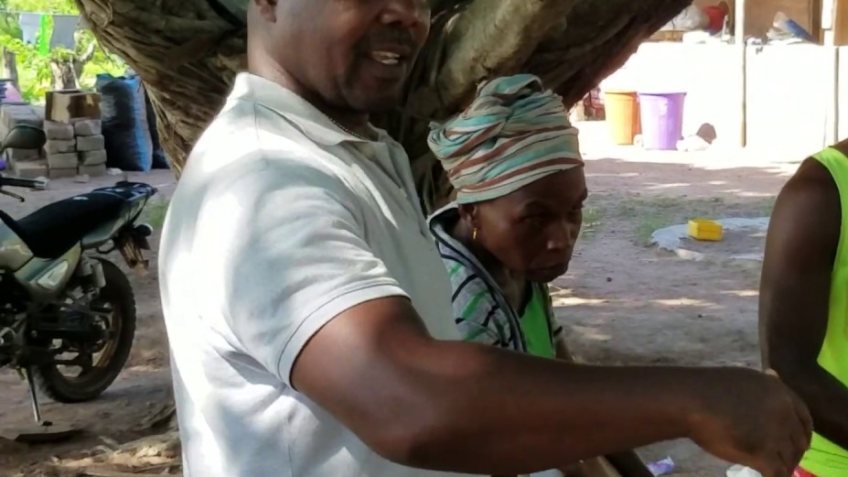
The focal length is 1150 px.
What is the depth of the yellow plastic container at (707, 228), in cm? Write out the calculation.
Opposite edges: (687, 228), (723, 231)
Actual size ≈ 29.4 cm
Apparent size = √((723 − 687)² + (231 − 228)²) = 36 px
Distance from the camera = focal length × actual size / apparent size = 1150 × 29.4 / 36 = 939.2 cm
